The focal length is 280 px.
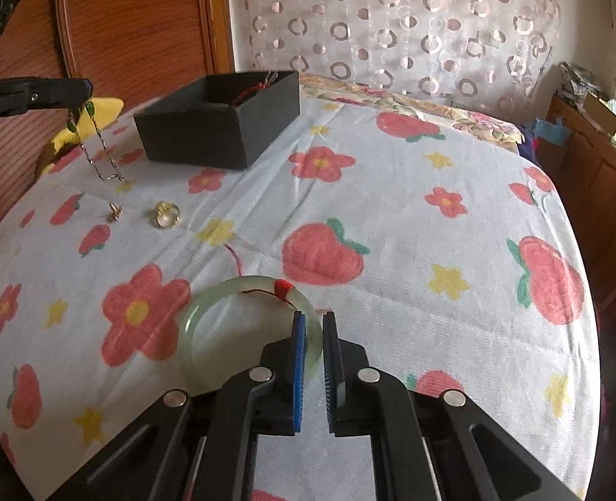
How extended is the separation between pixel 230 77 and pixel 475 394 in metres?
0.365

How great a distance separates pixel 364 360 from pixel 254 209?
0.431 feet

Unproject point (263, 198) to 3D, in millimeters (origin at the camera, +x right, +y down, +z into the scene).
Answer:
(-32, -38, 197)

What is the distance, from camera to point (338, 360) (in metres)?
0.086

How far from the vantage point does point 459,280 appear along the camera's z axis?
0.146m

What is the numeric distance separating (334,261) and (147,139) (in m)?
0.216

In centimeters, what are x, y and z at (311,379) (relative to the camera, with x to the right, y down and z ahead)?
(0.1, 5.8, 11.5)

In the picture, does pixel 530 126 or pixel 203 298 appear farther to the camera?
pixel 530 126

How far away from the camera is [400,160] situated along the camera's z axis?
229 millimetres

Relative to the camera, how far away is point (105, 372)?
11.1cm

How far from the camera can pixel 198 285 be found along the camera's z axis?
14.8 cm

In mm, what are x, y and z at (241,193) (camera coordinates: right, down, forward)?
(-51, -43, 202)

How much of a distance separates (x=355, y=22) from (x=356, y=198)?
195.5 cm

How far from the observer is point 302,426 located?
0.330 feet

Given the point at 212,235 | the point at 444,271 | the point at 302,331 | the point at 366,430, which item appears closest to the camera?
the point at 366,430

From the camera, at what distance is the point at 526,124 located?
49.02 inches

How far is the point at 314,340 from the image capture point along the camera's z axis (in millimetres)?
127

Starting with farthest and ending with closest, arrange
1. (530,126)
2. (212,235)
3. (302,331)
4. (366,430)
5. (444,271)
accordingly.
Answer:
(530,126), (212,235), (444,271), (302,331), (366,430)

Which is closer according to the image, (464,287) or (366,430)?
(366,430)

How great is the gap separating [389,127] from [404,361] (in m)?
0.249

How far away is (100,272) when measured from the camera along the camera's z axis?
0.155 meters

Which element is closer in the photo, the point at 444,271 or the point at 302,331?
the point at 302,331

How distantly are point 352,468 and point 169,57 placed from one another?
1.313 meters
